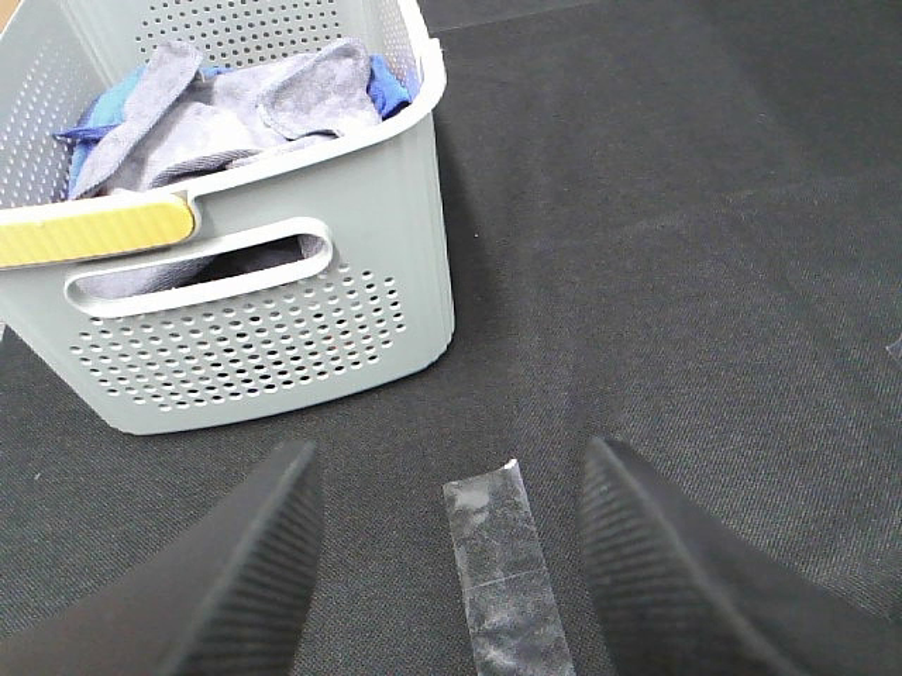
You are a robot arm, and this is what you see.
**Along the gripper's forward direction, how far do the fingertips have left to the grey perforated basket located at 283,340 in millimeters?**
245

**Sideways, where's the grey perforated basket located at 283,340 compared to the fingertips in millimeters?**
85 to the left

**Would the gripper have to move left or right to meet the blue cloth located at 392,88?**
left

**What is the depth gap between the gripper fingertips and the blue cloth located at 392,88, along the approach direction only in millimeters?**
444

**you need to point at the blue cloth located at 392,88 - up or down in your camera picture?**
up

